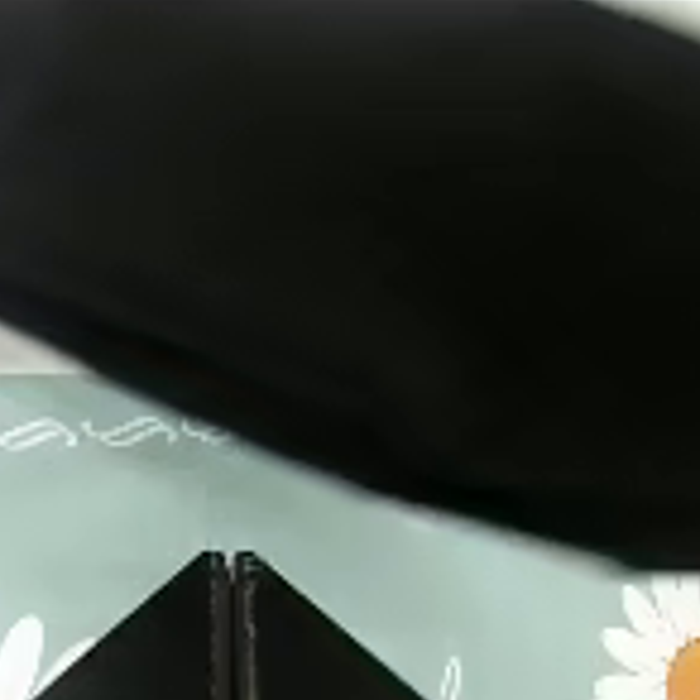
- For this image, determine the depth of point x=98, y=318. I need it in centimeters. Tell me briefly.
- The estimated depth of point x=98, y=318 from the camera is 35.4 centimeters.
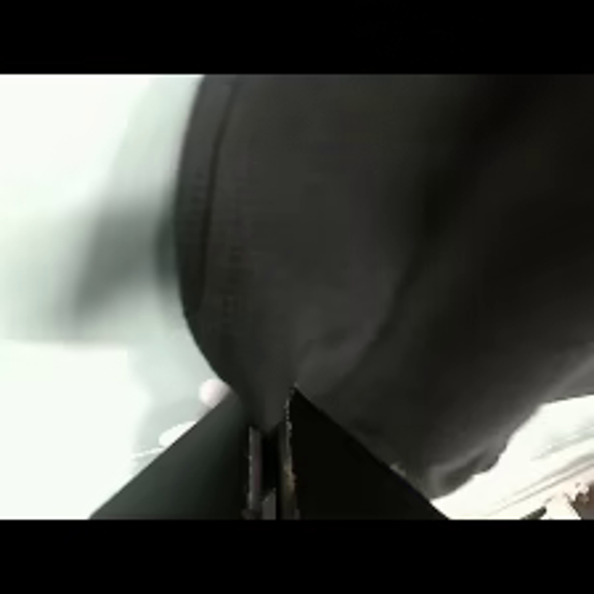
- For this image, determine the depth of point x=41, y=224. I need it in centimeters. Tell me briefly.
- The estimated depth of point x=41, y=224 from the camera is 12.5 centimeters.
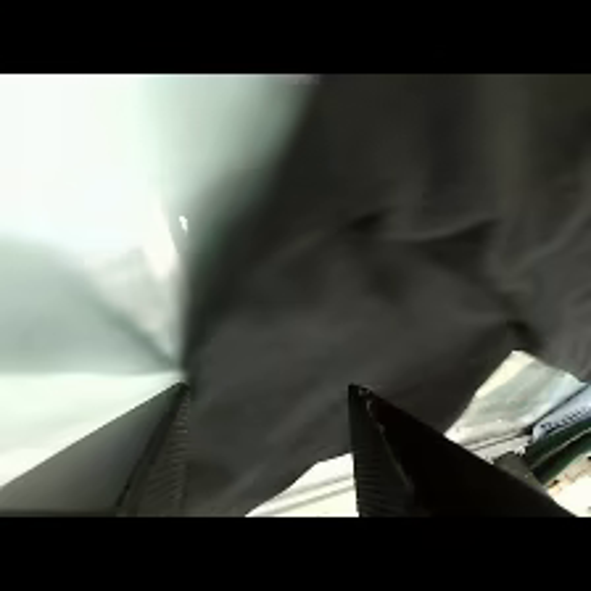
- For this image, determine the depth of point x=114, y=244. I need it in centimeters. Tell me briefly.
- The estimated depth of point x=114, y=244 from the camera is 12.6 centimeters.
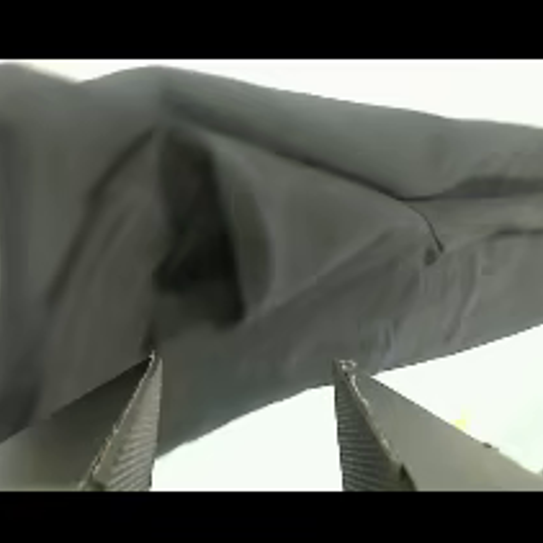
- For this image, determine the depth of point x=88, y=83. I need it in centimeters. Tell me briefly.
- The estimated depth of point x=88, y=83 from the camera is 22.2 centimeters.
